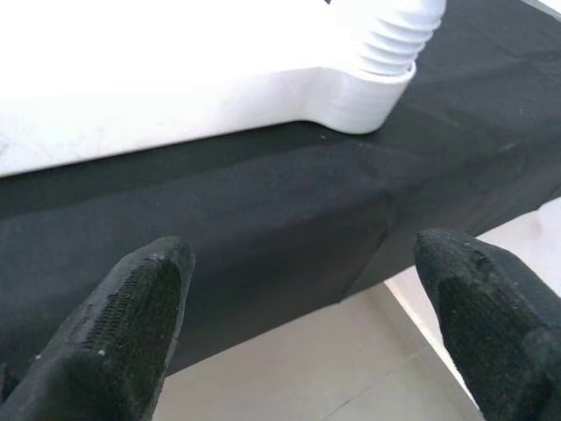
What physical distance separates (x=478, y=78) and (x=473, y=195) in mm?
120

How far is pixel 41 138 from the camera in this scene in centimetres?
15.1

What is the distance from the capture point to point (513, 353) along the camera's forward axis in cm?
6.2

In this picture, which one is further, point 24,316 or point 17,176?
point 17,176

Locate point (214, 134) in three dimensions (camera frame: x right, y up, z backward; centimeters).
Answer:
(-3.8, 4.1, -19.6)

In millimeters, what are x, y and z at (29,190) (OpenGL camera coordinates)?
(-113, 8, -158)

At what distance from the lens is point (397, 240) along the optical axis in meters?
0.237

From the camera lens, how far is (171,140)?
7.29 inches

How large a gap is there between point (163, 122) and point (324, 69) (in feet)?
0.282

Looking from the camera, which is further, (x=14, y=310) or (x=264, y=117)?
(x=264, y=117)

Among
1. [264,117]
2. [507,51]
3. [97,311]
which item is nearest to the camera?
[97,311]

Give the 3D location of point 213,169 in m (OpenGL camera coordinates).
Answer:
(-0.036, 0.020, -0.185)

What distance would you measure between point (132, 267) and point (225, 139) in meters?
0.132

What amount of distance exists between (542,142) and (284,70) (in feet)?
0.713

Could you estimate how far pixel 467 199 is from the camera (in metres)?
0.250

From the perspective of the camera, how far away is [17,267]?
0.454 feet

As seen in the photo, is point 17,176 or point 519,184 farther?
point 519,184

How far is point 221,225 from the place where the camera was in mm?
168

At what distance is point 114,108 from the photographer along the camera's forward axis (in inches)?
6.12

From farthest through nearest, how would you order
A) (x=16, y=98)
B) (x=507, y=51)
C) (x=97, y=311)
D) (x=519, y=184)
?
(x=507, y=51)
(x=519, y=184)
(x=16, y=98)
(x=97, y=311)

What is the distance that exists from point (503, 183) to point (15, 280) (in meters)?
0.297

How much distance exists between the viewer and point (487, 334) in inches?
2.67

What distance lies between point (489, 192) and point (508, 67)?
15.0 centimetres
